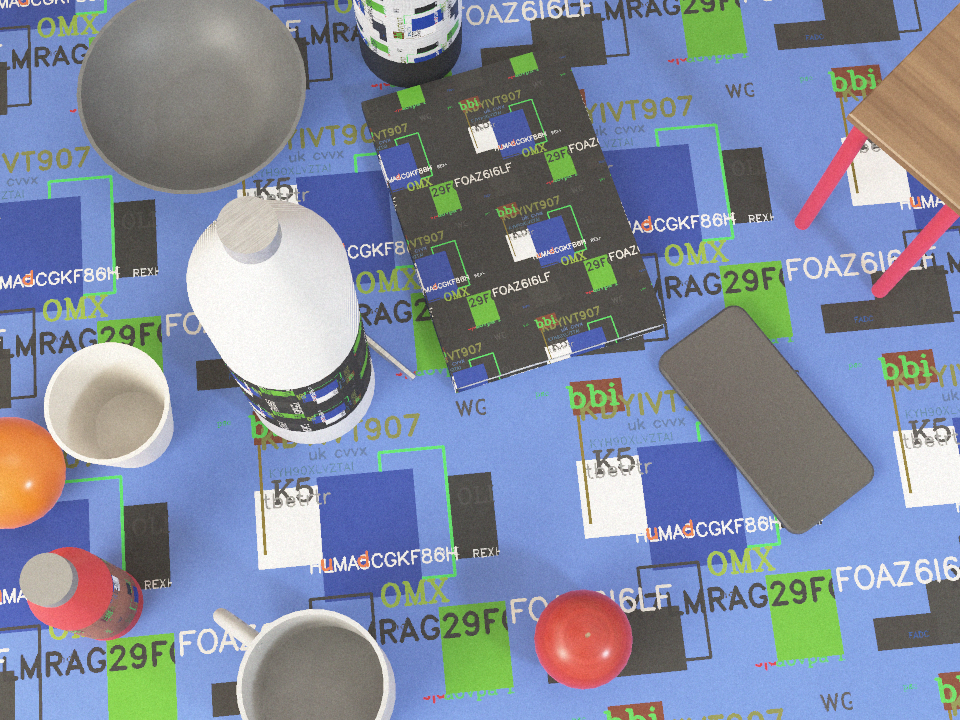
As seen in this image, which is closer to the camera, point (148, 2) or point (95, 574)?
point (95, 574)

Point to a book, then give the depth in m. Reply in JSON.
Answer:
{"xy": [511, 217], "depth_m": 1.018}

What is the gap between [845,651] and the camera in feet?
3.132

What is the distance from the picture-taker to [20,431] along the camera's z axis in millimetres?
927

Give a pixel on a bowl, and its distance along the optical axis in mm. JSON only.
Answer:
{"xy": [191, 92], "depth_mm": 1051}

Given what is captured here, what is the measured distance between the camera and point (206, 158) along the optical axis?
1037 mm

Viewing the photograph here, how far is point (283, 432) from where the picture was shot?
0.963m

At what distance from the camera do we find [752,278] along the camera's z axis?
1.022 m

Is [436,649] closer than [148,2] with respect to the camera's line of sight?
Yes

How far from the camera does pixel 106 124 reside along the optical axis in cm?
102.1

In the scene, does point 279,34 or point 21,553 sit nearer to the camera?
point 21,553

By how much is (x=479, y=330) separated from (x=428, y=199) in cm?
10.4

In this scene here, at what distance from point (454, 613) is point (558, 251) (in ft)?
0.859

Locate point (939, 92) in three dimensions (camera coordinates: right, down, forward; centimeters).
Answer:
(27.3, -15.9, 85.1)

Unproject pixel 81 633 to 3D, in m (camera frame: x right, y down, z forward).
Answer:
(-0.247, 0.170, 0.890)

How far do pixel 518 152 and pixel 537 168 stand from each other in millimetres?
18

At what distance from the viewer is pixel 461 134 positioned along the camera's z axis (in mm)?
1034

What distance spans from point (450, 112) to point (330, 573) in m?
0.340

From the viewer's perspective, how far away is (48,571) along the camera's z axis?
2.684ft
